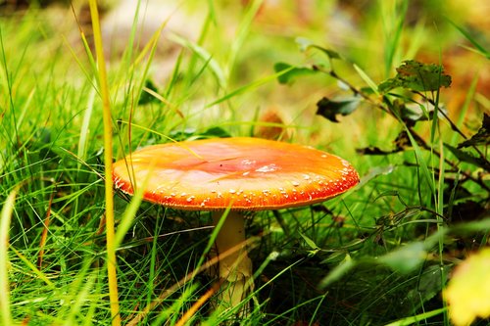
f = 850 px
> Compute the norm of the vector from the green leaf seen at (416, 77) to the mushroom seen at (234, 188).
(1) 61.7cm
(2) 125.4cm
(3) 30.3cm
(4) 14.9cm
4
> How far back from the lens is the green leaf seen at (416, 77)?
(1) 55.5cm
(2) 80.4cm
1
> Estimate how far from the lens the mushroom is.
(1) 109.2cm
(2) 49.8cm
2
> Determine the length of the mushroom.
(1) 21.3cm
(2) 14.7cm
2
> Okay, and how long is the green leaf seen at (416, 77)?
(1) 19.4cm
(2) 9.4cm
(3) 40.1cm
(4) 4.6cm
4
